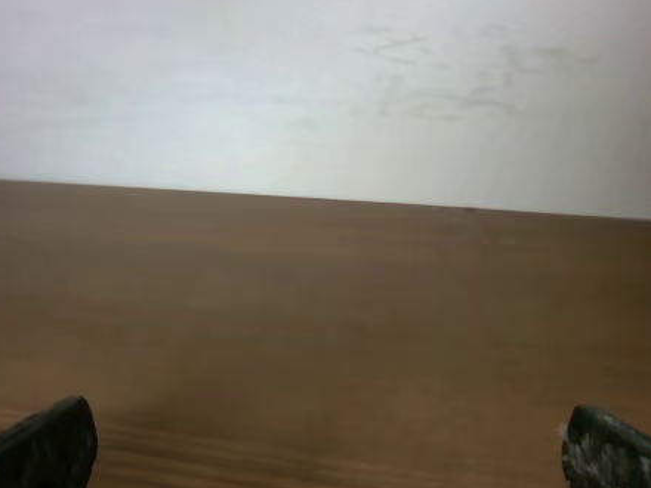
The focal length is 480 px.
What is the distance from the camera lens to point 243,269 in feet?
1.565

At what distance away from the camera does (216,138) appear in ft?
2.023

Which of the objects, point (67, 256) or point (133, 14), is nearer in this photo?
point (67, 256)

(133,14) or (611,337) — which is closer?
(611,337)

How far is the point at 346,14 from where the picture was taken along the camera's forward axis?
0.535 m

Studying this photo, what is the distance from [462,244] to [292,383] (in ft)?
0.914

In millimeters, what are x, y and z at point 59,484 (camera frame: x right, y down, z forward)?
(-46, 42, 83)

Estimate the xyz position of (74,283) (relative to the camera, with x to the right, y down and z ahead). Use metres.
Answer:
(-0.236, 0.037, 0.453)

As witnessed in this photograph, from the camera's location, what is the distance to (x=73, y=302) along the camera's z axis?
0.424 metres

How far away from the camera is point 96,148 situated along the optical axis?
0.640m

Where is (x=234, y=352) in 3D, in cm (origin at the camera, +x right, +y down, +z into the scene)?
(-7.0, 8.4, 37.0)

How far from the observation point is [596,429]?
8.3cm

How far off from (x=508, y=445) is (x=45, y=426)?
0.943 feet

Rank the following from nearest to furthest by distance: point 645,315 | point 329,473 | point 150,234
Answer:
point 329,473 < point 645,315 < point 150,234

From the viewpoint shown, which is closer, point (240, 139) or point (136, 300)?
point (136, 300)

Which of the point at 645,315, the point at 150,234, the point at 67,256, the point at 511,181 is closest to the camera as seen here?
the point at 645,315

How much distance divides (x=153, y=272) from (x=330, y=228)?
20.2 cm

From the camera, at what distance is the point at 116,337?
384mm

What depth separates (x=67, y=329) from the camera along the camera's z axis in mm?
393

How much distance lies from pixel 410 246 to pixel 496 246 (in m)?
0.097

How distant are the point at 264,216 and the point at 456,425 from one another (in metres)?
0.353

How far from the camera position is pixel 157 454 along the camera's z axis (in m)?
0.288

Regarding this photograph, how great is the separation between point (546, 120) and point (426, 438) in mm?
426
